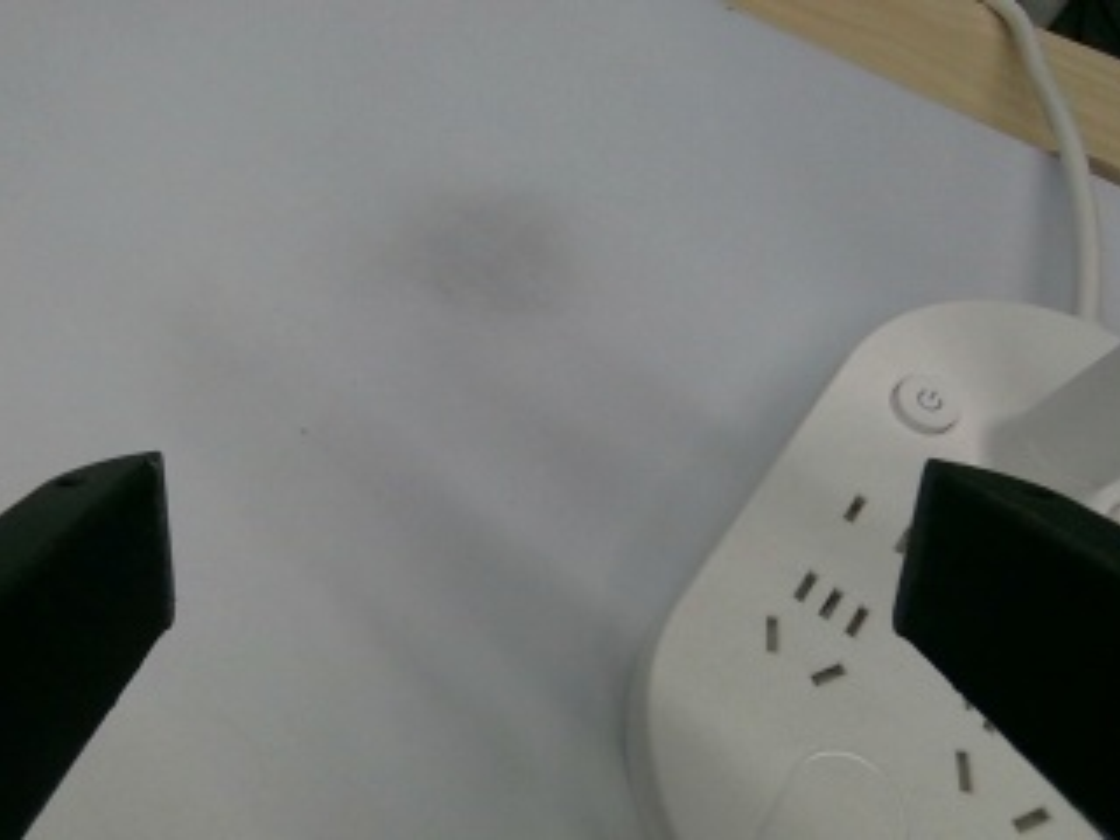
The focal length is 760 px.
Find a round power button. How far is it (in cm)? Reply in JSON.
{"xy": [925, 407], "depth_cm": 18.9}
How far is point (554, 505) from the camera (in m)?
0.215
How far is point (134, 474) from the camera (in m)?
0.085
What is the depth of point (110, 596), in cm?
7.9
